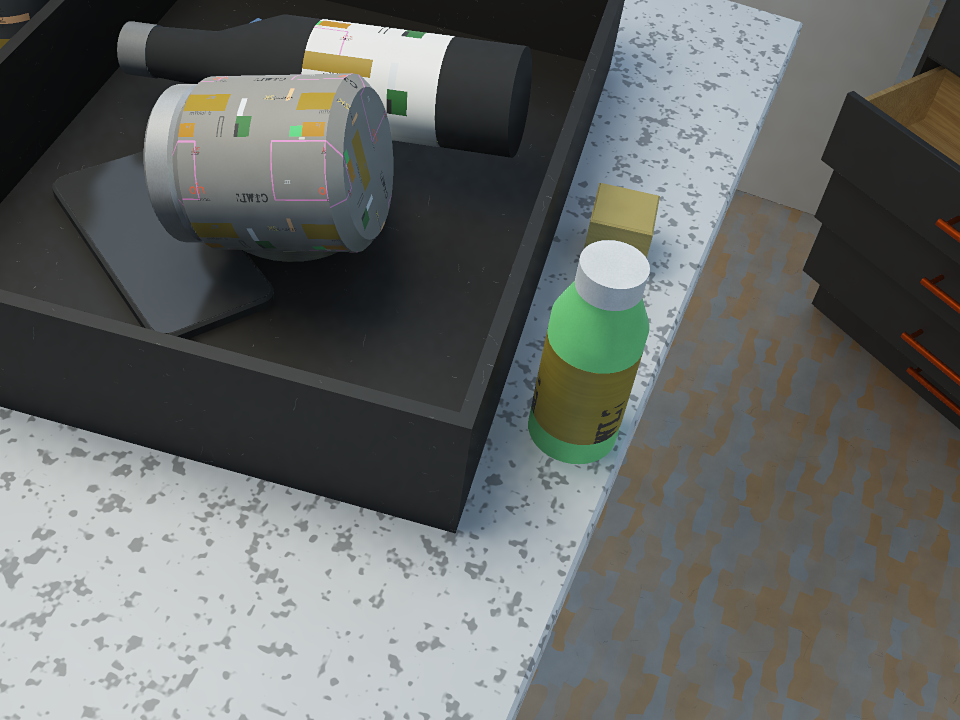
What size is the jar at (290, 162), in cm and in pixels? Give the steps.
True size ≈ 11.7 cm
Opposite edges: (144, 162), (392, 162)
Size in the image = 392 − 144 = 248 px
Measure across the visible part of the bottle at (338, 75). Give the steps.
True size ≈ 23.5 cm
Opposite edges: (117, 44), (528, 103)
Size in the image = √((528 − 117)² + (103 − 44)²) = 415 px
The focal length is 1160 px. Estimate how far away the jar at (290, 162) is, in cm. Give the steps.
Distance = focal length × true size ÷ size in the image = 1160 × 11.7 ÷ 248 = 54.7 cm
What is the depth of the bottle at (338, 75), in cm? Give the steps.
Distance = focal length × true size ÷ size in the image = 1160 × 23.5 ÷ 415 = 65.7 cm
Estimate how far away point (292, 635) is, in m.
0.480
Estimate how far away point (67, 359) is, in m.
0.503
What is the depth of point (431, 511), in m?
0.514
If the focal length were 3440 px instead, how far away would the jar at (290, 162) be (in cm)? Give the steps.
Distance = focal length × true size ÷ size in the image = 3440 × 11.7 ÷ 248 = 162.3 cm
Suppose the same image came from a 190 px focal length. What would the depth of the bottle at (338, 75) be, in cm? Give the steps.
Distance = focal length × true size ÷ size in the image = 190 × 23.5 ÷ 415 = 10.8 cm
